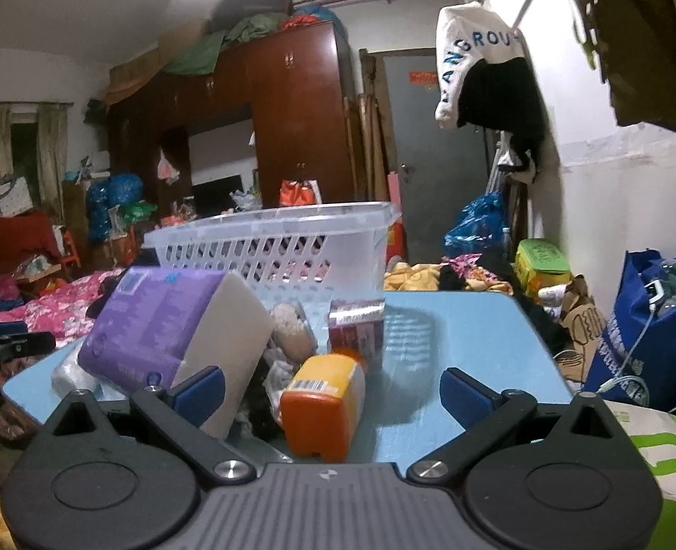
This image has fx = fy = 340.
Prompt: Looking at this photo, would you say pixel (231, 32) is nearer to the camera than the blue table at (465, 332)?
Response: No.

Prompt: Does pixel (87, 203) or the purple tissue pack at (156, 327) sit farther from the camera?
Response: Pixel (87, 203).

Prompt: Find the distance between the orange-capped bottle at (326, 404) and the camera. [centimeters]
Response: 17.3 cm.

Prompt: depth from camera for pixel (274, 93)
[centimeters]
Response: 243.5 cm.

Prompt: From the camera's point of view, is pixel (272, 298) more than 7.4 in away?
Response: Yes.

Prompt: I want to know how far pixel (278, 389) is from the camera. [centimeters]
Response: 21.1 cm.

